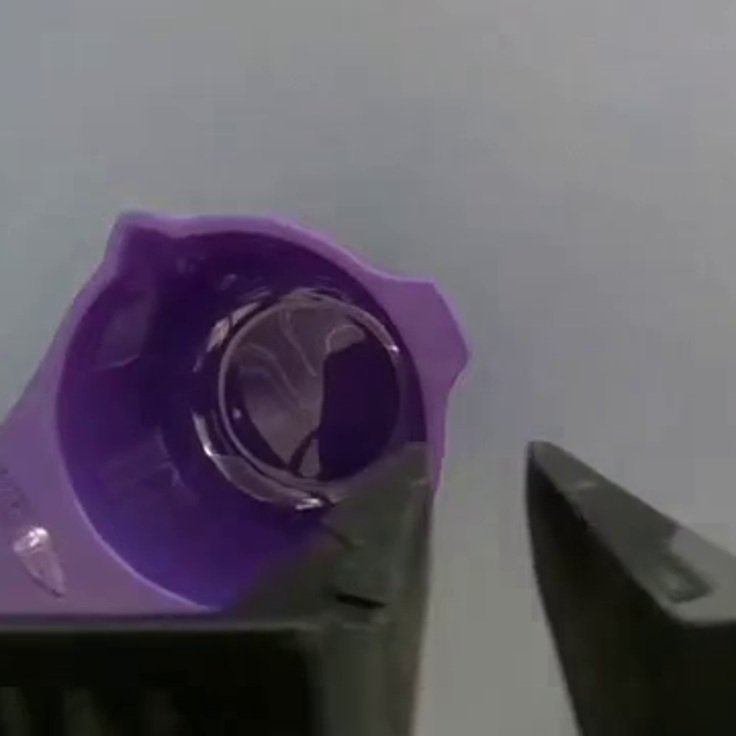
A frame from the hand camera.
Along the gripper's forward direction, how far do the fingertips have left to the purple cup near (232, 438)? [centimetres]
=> 4.1
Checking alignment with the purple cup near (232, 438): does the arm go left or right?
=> left
